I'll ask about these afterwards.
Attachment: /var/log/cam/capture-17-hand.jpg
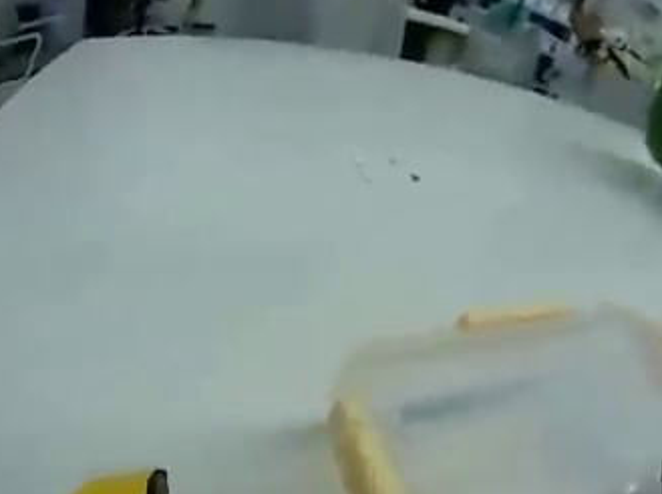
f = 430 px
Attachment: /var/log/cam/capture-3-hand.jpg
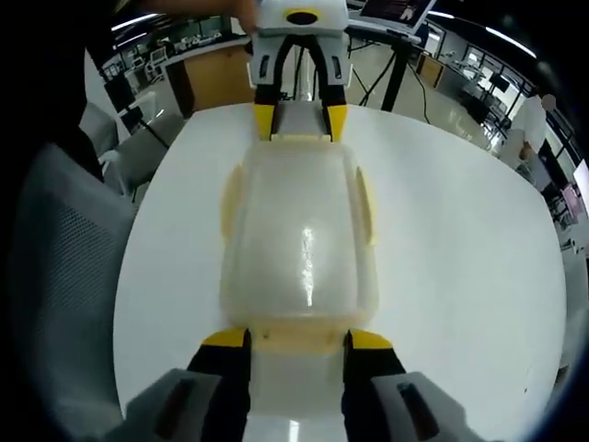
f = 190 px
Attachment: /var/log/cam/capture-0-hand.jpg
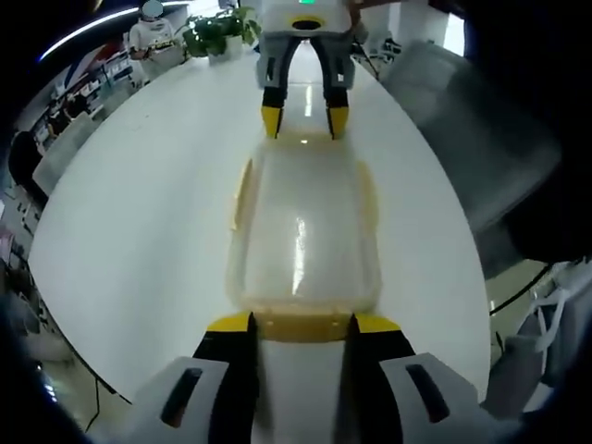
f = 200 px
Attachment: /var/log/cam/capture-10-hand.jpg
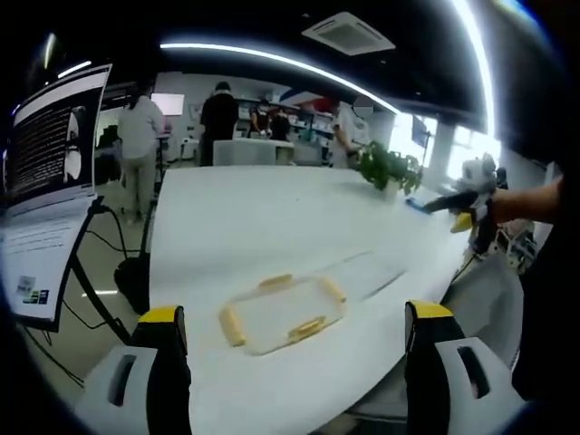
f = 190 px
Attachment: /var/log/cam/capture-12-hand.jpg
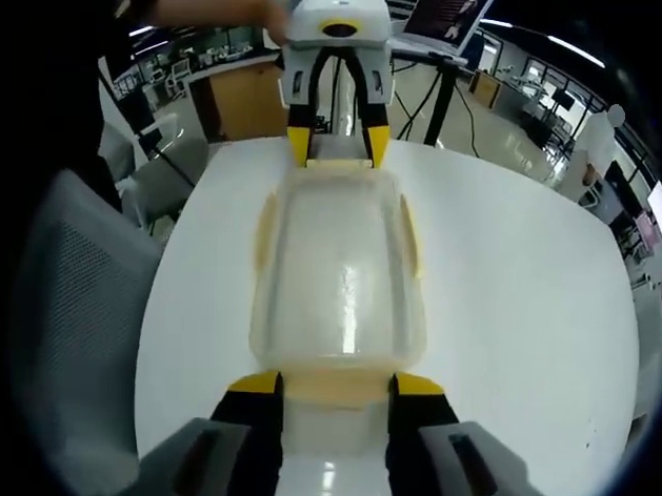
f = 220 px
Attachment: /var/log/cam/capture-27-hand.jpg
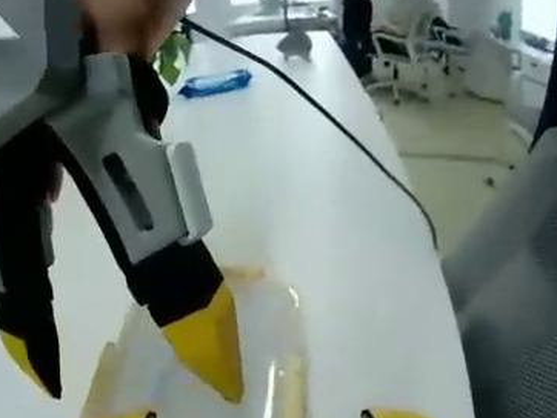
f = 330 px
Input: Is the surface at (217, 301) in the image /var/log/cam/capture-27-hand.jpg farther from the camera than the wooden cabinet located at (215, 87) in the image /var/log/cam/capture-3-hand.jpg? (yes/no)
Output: no
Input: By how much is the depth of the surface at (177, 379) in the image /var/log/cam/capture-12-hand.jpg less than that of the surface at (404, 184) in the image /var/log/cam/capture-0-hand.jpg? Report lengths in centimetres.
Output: 6.4 cm
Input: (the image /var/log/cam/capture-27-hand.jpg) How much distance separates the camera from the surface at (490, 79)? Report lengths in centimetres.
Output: approximately 278.4 cm
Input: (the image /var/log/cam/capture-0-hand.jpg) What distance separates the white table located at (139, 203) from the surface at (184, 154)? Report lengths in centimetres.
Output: approximately 9.2 cm
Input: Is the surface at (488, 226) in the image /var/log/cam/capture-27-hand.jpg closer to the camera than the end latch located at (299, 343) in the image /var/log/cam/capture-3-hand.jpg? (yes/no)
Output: no
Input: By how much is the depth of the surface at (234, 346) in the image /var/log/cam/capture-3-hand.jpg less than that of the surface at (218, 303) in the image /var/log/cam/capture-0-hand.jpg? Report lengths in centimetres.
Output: 4.3 cm
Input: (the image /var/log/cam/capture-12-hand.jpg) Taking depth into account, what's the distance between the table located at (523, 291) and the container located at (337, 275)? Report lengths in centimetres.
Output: approximately 20.9 cm
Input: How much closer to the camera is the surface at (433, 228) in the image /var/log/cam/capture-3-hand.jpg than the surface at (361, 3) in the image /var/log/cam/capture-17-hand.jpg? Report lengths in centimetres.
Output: 72.2 cm
